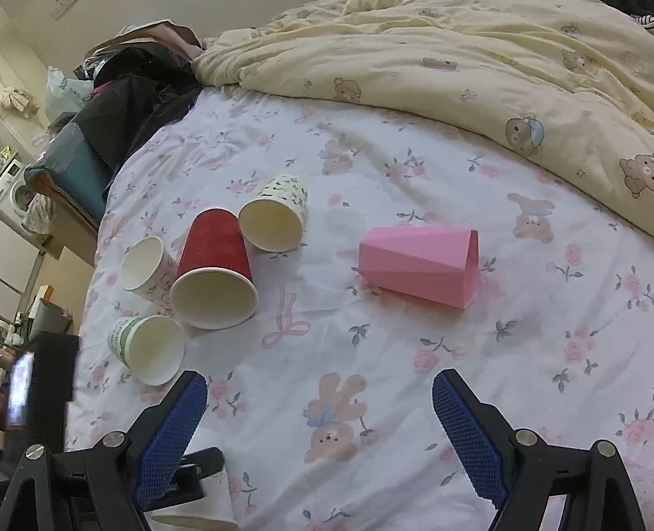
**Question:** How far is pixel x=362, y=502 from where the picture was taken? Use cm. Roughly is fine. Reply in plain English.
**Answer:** From where the picture was taken, pixel x=362, y=502 is about 18 cm away.

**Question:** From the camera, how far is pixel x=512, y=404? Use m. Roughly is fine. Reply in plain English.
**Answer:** Pixel x=512, y=404 appears at a camera distance of 0.19 m.

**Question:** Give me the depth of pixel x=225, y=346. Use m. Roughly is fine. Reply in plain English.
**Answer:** Looking through the camera, pixel x=225, y=346 is about 0.30 m away.

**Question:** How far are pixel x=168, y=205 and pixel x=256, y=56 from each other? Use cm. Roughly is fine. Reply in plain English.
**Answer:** From pixel x=168, y=205 to pixel x=256, y=56 it is 42 cm.

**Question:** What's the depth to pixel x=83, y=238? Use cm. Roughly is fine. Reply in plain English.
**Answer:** Looking through the camera, pixel x=83, y=238 is about 79 cm away.

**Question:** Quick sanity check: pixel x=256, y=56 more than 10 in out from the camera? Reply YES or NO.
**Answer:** YES

